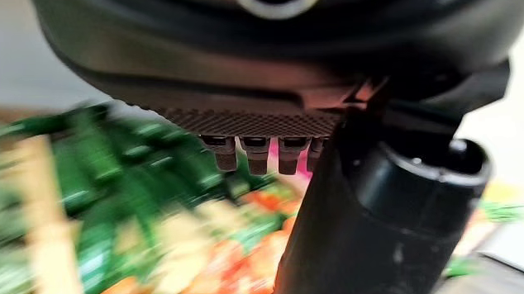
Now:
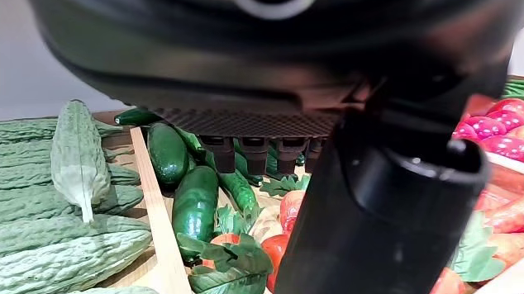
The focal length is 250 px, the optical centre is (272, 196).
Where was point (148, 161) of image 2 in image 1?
[49, 184]
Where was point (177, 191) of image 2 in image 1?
[78, 221]
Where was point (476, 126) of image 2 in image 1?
hidden
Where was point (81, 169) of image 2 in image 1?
out of view
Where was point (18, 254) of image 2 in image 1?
out of view
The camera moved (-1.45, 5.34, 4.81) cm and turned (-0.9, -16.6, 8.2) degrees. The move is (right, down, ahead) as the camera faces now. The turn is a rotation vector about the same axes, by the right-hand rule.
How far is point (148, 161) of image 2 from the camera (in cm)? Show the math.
Match in image 1: (49, 184)
Lens distortion: small
Corrected for the turn = (49, 184) rotated by (0.9, 16.6, -8.2) degrees = (155, 204)
Shift in y = 204 − 161 = 43 px
Pixels from centre = 204 − 196 = 8 px
Depth = (focal length × move down − pixels from centre × move ahead) ÷ shift = (250 × 5.34 − 8 × 4.81) ÷ 43 = (1335 − 38.48) ÷ 43 = 1296.52 ÷ 43 = 30.2 cm
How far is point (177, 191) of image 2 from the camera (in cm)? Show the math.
Match in image 1: (78, 221)
Lens distortion: small
Corrected for the turn = (78, 221) rotated by (0.9, 16.6, -8.2) degrees = (179, 232)
Shift in y = 232 − 191 = 41 px
Pixels from centre = 232 − 196 = 36 px
Depth = (focal length × move down − pixels from centre × move ahead) ÷ shift = (250 × 5.34 − 36 × 4.81) ÷ 41 = (1335 − 173.16) ÷ 41 = 1161.84 ÷ 41 = 28.3 cm
